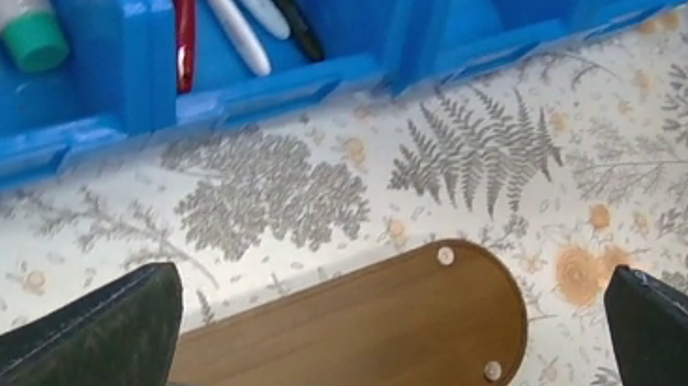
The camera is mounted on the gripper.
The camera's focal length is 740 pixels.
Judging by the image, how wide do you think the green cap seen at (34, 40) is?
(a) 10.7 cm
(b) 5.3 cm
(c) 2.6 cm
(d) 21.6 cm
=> (c) 2.6 cm
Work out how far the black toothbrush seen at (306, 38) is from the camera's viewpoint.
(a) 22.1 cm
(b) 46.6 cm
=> (b) 46.6 cm
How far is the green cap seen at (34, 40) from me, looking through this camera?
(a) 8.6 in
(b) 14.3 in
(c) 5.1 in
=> (b) 14.3 in
